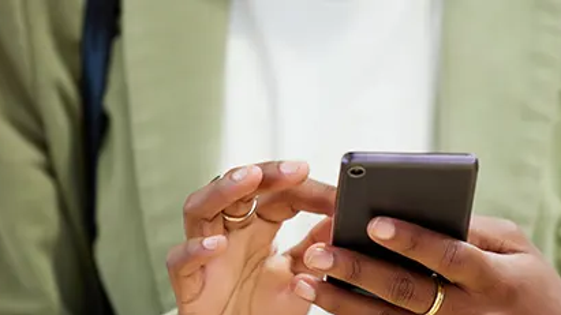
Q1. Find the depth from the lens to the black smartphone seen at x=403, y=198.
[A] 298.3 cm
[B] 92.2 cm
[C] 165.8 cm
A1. [B] 92.2 cm

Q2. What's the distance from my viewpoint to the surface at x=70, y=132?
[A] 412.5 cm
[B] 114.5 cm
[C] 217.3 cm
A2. [B] 114.5 cm

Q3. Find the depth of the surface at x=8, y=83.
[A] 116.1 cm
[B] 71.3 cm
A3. [A] 116.1 cm

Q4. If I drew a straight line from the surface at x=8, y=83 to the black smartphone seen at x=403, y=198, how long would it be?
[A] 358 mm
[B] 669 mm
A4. [A] 358 mm

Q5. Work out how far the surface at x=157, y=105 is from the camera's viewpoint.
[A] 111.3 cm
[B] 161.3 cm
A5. [A] 111.3 cm

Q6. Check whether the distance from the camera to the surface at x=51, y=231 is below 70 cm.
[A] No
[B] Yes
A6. [A] No

